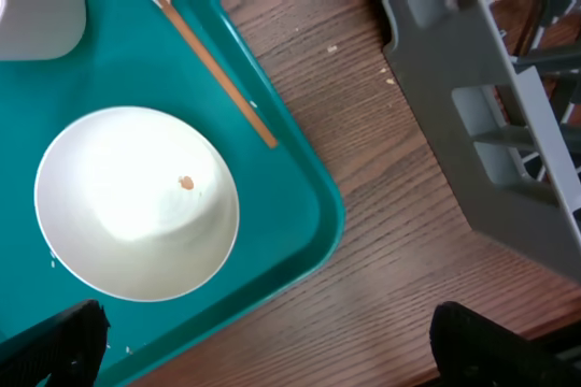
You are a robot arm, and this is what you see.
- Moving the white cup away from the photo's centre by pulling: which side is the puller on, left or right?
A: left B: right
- A: left
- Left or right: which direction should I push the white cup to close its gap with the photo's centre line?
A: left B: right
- B: right
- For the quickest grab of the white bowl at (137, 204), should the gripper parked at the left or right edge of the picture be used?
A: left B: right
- A: left
